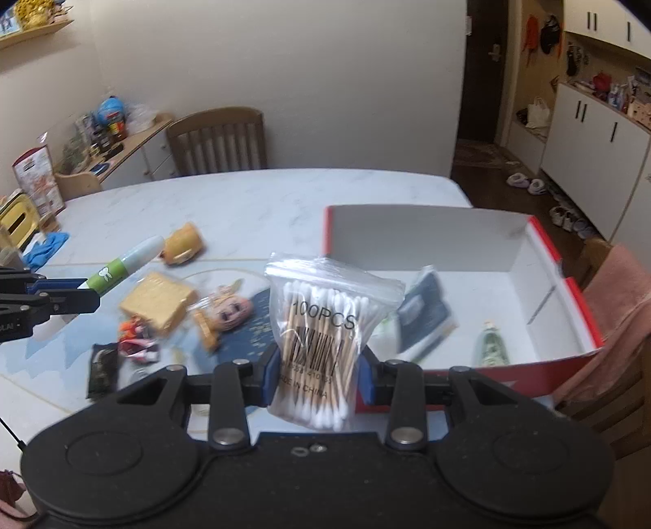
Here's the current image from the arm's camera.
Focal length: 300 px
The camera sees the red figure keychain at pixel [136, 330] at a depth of 0.349 m.
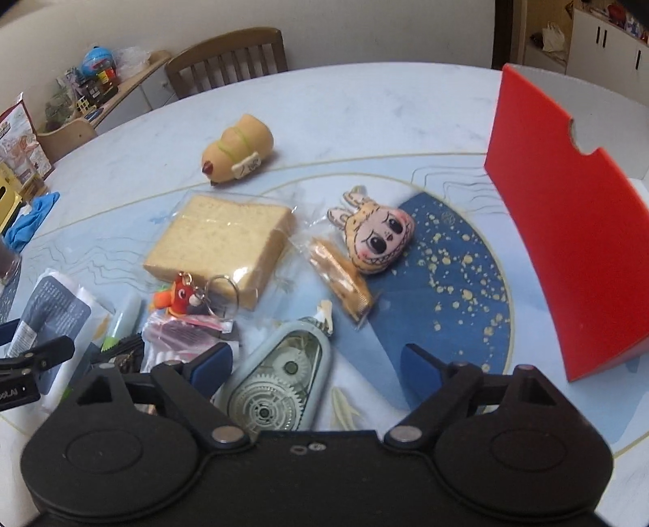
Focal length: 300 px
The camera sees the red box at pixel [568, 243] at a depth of 0.140 m.
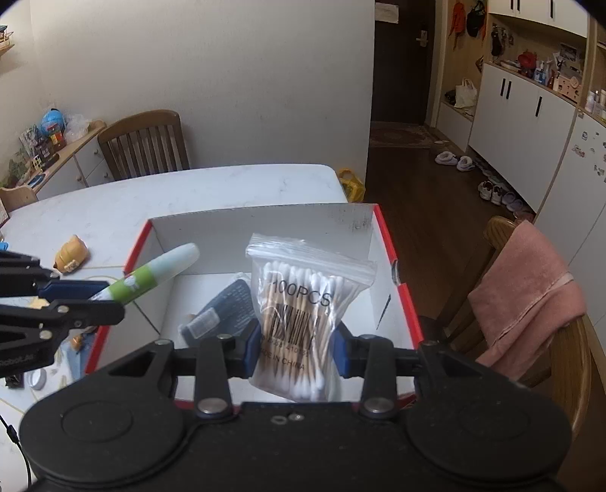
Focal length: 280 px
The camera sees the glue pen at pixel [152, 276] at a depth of 0.183 m.
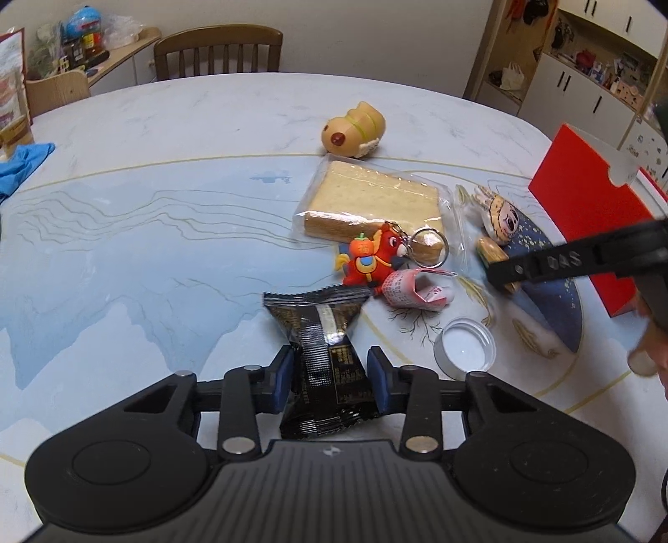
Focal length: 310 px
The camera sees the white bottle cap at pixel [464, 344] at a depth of 0.195 m.
